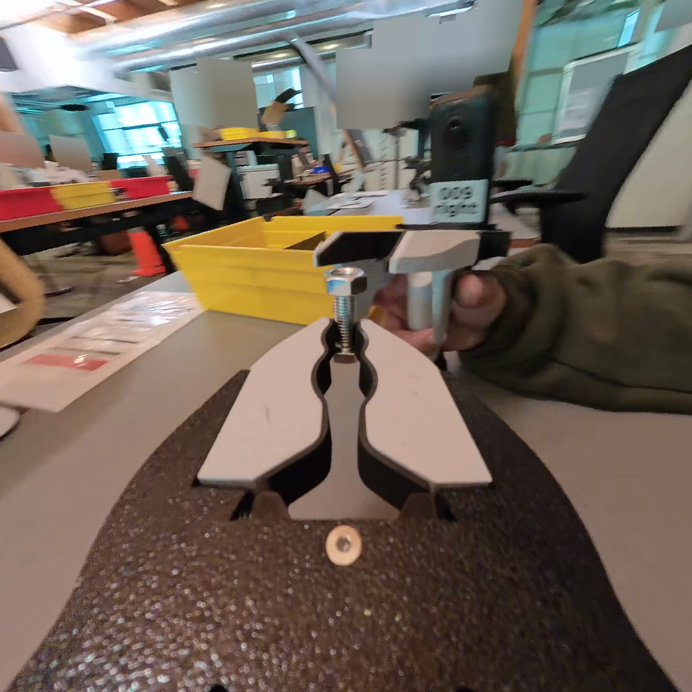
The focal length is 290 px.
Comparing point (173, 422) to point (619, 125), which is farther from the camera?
point (619, 125)

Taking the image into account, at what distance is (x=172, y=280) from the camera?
0.59 metres

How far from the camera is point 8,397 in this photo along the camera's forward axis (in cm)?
30.2

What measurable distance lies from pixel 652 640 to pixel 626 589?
0.02 m

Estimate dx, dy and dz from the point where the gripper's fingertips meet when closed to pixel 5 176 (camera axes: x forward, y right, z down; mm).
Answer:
(3004, -3689, -1823)

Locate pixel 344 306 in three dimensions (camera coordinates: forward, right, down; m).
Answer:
(0.121, -0.001, -0.017)

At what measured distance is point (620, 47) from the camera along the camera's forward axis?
122.7 centimetres

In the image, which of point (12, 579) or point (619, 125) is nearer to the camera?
point (12, 579)

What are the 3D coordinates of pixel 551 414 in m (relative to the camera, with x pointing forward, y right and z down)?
(0.230, 0.163, 0.054)

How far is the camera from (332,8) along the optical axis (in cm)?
434.5

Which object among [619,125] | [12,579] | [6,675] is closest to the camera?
[6,675]

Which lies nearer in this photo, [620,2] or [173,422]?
[173,422]

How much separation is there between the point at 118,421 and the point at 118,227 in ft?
6.06

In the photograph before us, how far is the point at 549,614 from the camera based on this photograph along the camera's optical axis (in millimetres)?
42

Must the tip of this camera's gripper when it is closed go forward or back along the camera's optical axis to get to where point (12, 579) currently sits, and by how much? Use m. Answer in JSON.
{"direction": "forward", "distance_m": 0.019}

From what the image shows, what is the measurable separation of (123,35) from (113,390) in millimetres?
7703

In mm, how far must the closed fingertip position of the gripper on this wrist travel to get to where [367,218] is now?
384

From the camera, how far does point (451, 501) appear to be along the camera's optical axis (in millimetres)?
59

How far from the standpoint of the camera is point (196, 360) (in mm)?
335

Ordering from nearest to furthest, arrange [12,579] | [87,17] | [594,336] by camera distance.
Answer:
[12,579] → [594,336] → [87,17]

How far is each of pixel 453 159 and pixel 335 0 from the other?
248.86 inches

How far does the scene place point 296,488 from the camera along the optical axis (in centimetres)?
7.0

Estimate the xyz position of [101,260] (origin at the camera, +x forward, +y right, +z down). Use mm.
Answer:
(3796, -3193, -1124)

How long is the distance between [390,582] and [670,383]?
28.1 centimetres

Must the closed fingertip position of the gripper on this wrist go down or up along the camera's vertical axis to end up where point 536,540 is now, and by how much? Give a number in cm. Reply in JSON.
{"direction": "down", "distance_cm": 4.6}

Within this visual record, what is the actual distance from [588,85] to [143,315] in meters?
2.02

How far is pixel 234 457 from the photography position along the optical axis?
67 mm
